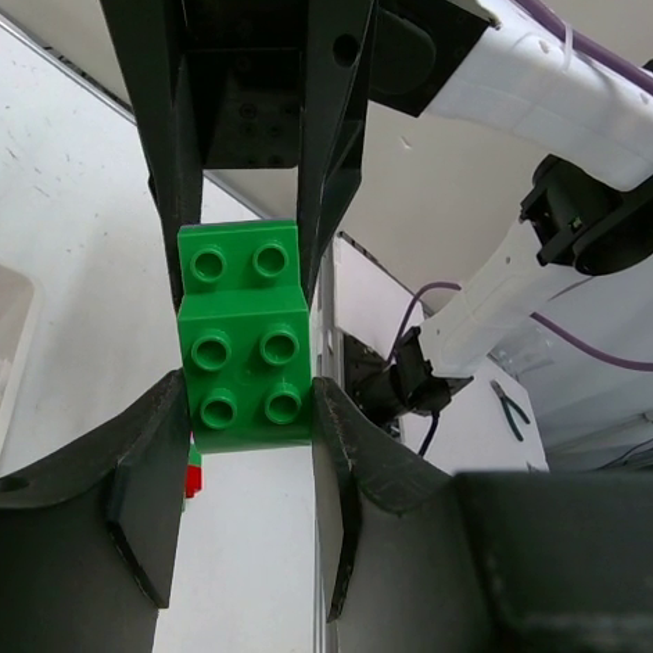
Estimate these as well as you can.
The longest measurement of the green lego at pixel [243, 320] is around 5.9 centimeters.
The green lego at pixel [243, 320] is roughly 3.2 centimeters across.
